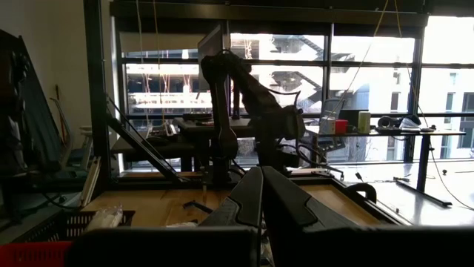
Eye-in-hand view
In the camera picture, the jaws need to travel toward the red basket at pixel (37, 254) by going down.
To be in line with the red basket, the fingertips should slide 32 centimeters left.
The along-axis distance from the fingertips to the red basket works out to 17 centimeters.
